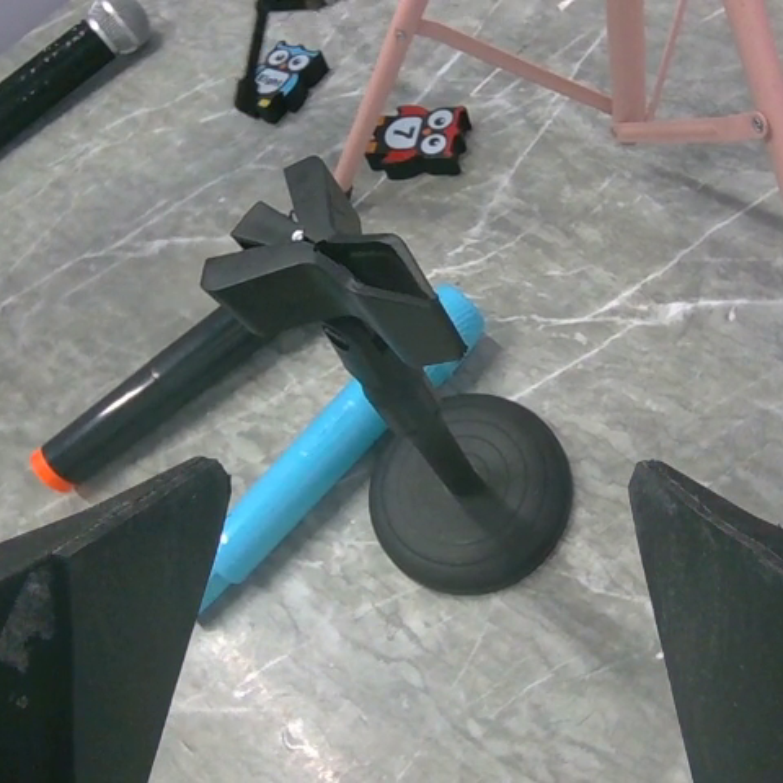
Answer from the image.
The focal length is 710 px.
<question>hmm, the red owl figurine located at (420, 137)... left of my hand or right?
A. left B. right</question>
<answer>A. left</answer>
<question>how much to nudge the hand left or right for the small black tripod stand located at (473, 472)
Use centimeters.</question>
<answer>right by 1.7 cm</answer>
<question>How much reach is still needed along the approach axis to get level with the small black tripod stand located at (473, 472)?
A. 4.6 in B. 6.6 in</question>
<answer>A. 4.6 in</answer>
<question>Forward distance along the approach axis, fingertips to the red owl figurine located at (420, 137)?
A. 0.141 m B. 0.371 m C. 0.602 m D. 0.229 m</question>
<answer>B. 0.371 m</answer>
